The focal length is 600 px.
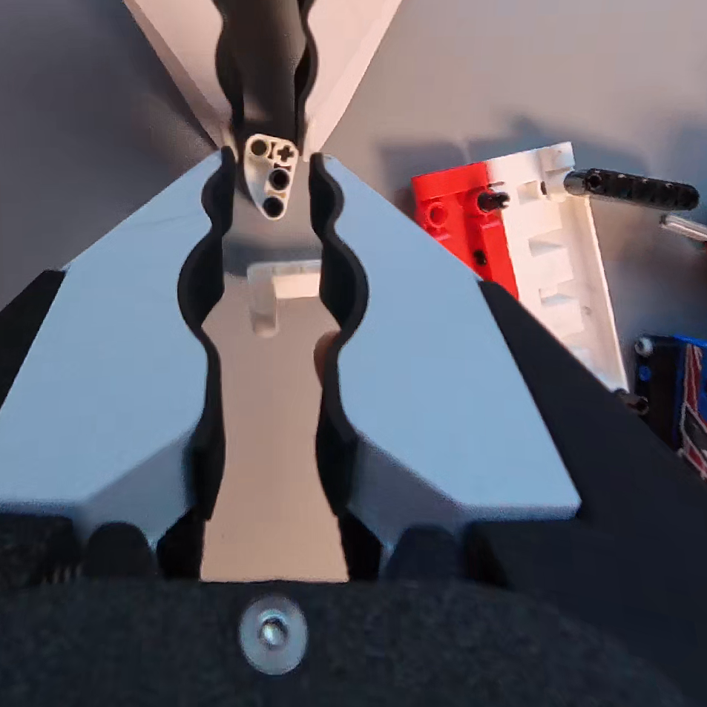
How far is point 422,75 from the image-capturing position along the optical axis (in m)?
0.17

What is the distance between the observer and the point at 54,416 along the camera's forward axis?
72 mm

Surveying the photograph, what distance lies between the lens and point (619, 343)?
204 millimetres

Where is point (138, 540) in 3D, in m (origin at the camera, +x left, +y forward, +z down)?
(0.022, 0.063, 0.018)

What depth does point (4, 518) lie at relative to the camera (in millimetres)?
63

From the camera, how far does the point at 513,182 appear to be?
0.587ft

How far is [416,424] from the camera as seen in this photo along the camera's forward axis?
77mm

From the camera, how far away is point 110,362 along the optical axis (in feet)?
0.26

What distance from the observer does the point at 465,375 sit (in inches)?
3.27

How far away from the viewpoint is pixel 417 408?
0.257 feet
